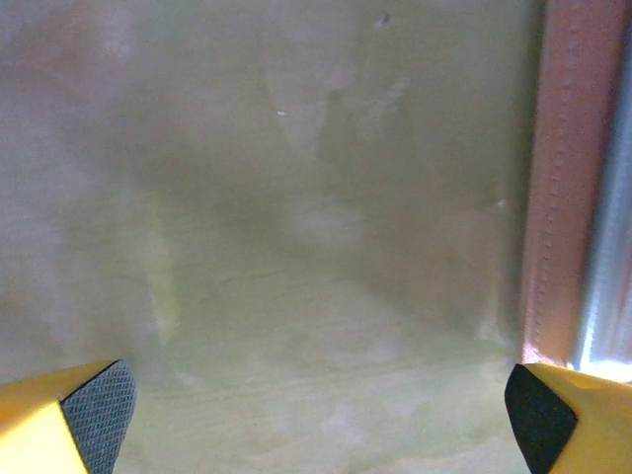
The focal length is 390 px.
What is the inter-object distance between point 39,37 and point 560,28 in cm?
8.9

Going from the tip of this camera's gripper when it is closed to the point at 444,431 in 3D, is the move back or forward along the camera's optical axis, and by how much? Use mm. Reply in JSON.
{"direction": "forward", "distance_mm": 18}

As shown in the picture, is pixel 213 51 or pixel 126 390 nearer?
pixel 213 51

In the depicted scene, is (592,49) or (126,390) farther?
(126,390)

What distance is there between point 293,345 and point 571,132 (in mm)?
75

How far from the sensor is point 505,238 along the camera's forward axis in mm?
86

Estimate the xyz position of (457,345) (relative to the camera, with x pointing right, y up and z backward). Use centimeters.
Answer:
(3.6, -2.8, -9.9)

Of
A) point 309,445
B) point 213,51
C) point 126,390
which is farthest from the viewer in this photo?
point 309,445

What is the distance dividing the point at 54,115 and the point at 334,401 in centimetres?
9.2

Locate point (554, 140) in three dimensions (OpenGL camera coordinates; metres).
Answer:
(0.046, 0.019, -0.074)

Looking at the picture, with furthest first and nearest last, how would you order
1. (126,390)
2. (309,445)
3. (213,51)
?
(309,445) > (126,390) > (213,51)

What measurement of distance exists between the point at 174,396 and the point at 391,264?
0.217 feet

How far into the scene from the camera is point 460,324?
0.317 feet

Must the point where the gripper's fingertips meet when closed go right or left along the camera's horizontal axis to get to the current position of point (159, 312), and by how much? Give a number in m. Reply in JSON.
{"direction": "left", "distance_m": 0.037}

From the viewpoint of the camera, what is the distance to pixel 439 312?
95 millimetres

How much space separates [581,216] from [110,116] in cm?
9.5

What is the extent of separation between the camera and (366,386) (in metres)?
0.104

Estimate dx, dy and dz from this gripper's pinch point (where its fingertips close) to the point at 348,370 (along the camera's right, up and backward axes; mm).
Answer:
(7, -5, -6)

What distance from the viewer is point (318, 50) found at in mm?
68

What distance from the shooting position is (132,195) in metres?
0.077

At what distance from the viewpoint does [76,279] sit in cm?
8.4

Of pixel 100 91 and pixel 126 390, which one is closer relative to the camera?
pixel 100 91

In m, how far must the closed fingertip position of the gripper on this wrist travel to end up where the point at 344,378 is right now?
0.012

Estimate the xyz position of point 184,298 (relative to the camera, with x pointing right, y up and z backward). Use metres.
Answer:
(-0.030, -0.014, -0.088)

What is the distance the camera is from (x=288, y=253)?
3.35 inches

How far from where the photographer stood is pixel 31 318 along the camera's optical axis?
0.088 metres

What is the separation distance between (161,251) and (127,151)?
22 millimetres
